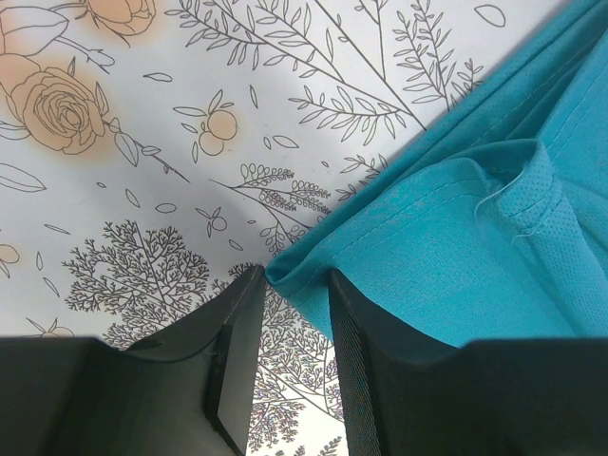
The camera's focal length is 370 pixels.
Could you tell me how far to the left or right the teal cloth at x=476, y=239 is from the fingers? Right by 0.070m.
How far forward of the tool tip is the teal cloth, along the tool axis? 0.007m.
